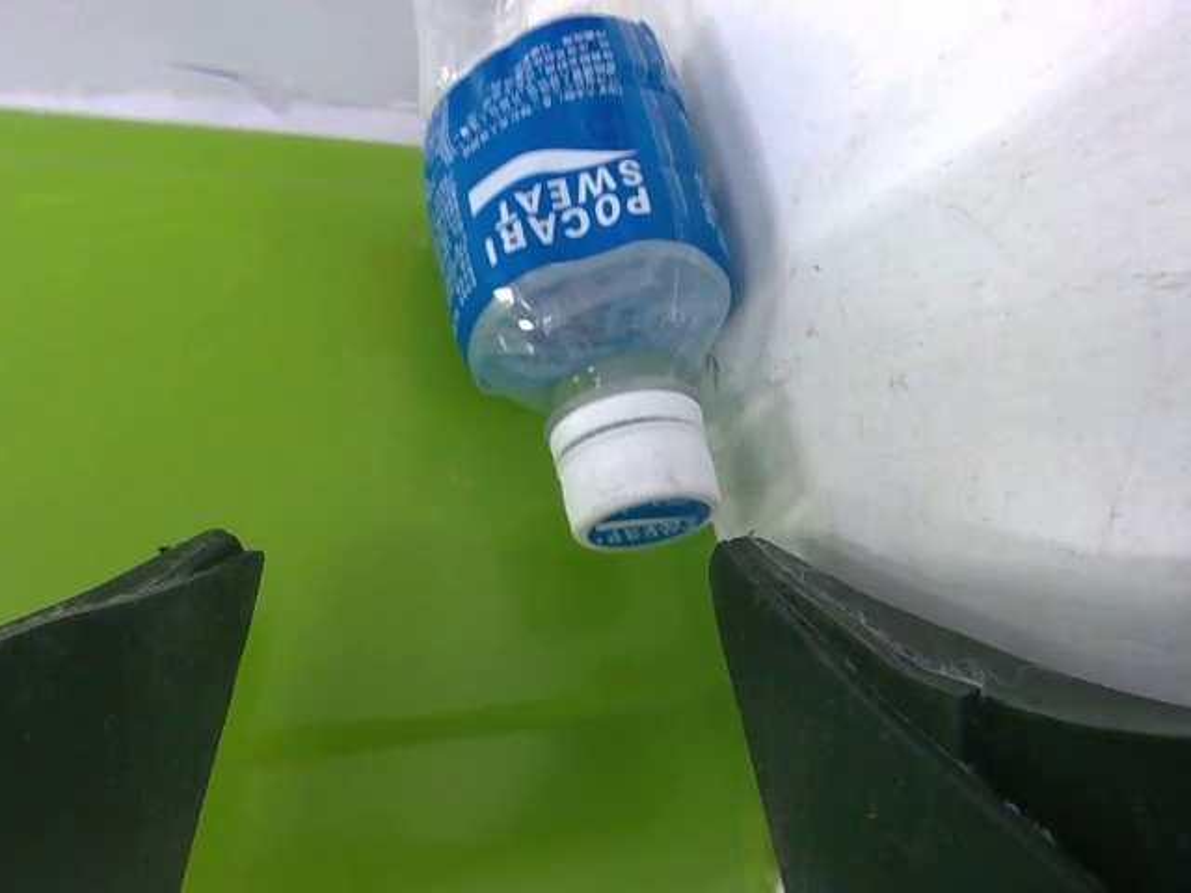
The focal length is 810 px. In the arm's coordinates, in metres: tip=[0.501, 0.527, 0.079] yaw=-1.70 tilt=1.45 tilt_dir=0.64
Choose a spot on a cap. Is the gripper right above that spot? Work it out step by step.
Cap: at (629, 447)
Where the gripper would land: (629, 539)
Gap right in the picture ≈ -0.003 m
Gap up in the picture ≈ 0.018 m
Picture right, in the arm's axes = (cos(yaw), sin(yaw)) = (cos(-1.70), sin(-1.70)) = (-0.129, -0.992)
Picture up, in the arm's axes = (-sin(yaw), cos(yaw)) = (0.992, -0.129)
Move = gap right · picture right + gap up · picture up = -0.003 · (-0.129, -0.992) + 0.018 · (0.992, -0.129) = (0.018, 0.001) m
New position = tip + move = (0.501, 0.527) + (0.018, 0.001) = (0.519, 0.528) m
Length of the move = √(0.018² + 0.001²) = 0.018 m
Lined up (within 0.02 m)? 0.018 < 0.02, so yes
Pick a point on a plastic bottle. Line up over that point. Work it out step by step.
Plastic bottle: at (579, 246)
Where the gripper would land: (629, 539)
Gap right in the picture ≈ -0.014 m
Gap up in the picture ≈ 0.058 m
Picture right, in the arm's axes = (cos(yaw), sin(yaw)) = (cos(-1.70), sin(-1.70)) = (-0.129, -0.992)
Picture up, in the arm's axes = (-sin(yaw), cos(yaw)) = (0.992, -0.129)
Move = gap right · picture right + gap up · picture up = -0.014 · (-0.129, -0.992) + 0.058 · (0.992, -0.129) = (0.059, 0.006) m
New position = tip + move = (0.501, 0.527) + (0.059, 0.006) = (0.560, 0.533) m
Length of the move = √(0.059² + 0.006²) = 0.059 m
Already lined up (within 0.02 m)? 0.059 ≥ 0.02, so no
